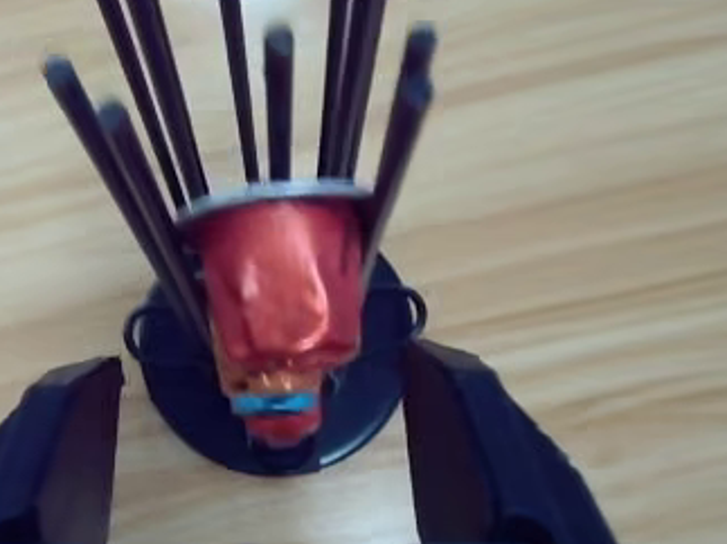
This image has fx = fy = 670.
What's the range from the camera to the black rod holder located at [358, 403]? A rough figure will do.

26 cm.

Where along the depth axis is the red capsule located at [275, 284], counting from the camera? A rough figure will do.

11 cm.

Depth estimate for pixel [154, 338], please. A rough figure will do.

26 cm.

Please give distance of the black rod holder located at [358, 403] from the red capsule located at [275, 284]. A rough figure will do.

16 cm.

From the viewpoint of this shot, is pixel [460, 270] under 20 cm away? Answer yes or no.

No.

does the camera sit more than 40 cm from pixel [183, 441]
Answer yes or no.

No.

